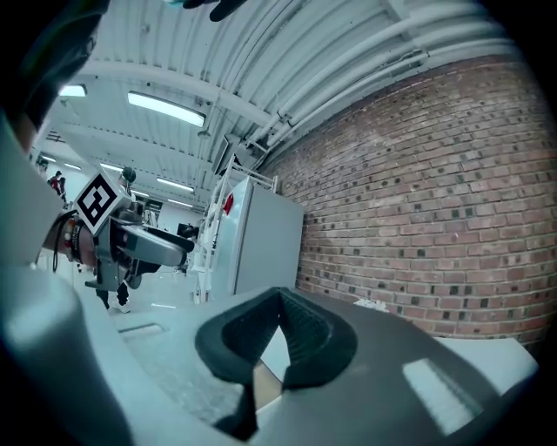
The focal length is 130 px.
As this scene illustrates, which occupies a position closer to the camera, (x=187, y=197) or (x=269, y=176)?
(x=269, y=176)

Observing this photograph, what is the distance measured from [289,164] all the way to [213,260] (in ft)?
4.558

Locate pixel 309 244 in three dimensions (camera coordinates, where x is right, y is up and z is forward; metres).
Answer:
(0.263, -0.186, 1.055)

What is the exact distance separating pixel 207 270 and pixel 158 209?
413.0 centimetres

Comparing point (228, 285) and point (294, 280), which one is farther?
point (294, 280)

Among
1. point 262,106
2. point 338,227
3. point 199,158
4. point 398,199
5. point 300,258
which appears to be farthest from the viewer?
point 199,158

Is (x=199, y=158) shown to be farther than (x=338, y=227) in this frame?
Yes

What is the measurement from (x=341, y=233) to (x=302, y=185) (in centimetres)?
66.3

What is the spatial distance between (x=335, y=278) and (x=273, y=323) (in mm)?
857

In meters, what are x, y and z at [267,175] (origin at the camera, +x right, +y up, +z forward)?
(-0.150, 0.728, 2.026)

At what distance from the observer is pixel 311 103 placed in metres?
1.048

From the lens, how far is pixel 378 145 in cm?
73.0

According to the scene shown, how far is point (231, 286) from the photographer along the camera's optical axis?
686 mm

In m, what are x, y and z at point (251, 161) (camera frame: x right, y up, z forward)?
(-0.444, 1.060, 2.204)

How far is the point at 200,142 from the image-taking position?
2.008 meters

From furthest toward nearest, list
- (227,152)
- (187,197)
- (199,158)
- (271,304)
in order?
(187,197), (199,158), (227,152), (271,304)

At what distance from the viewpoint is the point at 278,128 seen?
1445mm

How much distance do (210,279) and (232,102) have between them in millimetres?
2004

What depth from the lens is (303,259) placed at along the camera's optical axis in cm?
106.6

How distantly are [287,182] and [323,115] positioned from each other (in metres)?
0.881

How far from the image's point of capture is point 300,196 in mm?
1288

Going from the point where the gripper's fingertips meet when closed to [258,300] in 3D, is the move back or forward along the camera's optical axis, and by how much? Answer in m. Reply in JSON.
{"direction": "back", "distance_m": 0.021}

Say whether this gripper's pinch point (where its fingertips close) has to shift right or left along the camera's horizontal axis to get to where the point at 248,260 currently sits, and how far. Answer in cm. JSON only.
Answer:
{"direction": "left", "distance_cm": 16.4}

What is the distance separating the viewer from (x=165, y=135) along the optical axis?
1.771m

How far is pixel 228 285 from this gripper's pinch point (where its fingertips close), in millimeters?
698

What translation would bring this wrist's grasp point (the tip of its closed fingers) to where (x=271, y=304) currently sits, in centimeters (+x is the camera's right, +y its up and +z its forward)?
(0.2, -1.2, -1.3)

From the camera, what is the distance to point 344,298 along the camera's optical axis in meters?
0.709
